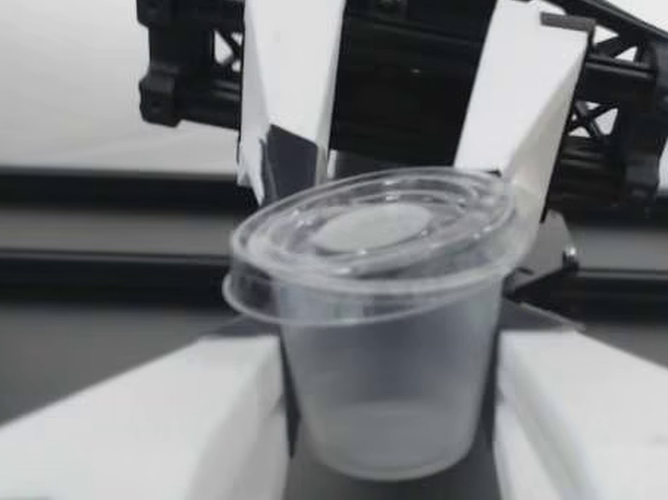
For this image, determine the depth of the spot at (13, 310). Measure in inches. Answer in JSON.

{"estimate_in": 23.3}

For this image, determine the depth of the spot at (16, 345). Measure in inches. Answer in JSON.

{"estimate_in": 21.7}

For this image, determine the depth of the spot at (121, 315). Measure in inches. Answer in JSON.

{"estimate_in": 23.0}

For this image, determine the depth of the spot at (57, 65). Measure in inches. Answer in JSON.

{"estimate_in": 32.5}

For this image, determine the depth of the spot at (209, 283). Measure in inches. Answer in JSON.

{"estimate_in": 24.2}

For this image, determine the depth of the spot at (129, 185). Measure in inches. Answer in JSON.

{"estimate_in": 30.9}

